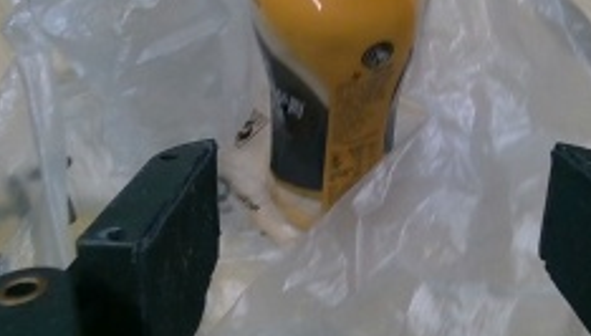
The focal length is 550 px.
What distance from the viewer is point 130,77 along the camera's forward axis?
0.229 m

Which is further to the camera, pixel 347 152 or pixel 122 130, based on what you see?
pixel 122 130

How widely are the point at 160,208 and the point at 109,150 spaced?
170 mm

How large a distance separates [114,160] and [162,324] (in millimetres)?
174

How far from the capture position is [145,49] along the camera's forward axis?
22.7cm

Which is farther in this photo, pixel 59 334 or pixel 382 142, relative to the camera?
pixel 382 142

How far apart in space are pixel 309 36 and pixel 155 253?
0.102m

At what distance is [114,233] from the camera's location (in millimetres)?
73

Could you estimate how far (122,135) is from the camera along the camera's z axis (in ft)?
0.779

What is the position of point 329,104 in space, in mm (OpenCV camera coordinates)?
(12, -21, 183)

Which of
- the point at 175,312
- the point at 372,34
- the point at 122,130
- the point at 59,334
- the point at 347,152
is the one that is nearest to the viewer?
the point at 59,334

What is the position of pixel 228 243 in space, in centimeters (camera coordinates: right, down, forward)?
(-2.9, 3.4, 25.0)

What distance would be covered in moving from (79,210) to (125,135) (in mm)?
36

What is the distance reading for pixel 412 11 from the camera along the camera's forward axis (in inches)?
6.37

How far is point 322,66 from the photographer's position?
16.7 centimetres

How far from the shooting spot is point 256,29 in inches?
6.90

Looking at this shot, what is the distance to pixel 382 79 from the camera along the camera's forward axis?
0.176 m
